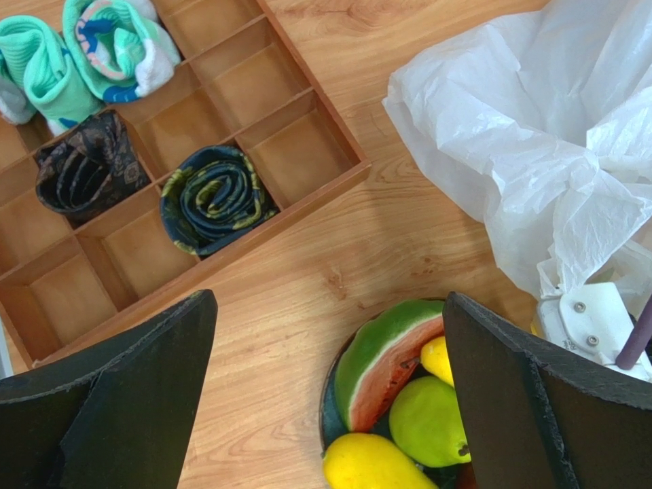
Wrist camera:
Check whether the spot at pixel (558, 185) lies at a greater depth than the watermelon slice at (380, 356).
No.
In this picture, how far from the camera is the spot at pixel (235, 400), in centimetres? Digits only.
41.7
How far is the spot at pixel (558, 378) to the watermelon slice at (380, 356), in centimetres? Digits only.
28.7
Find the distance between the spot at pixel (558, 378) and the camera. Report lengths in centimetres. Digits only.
7.6
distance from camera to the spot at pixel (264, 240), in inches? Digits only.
16.5
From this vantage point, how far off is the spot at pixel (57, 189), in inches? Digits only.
14.9
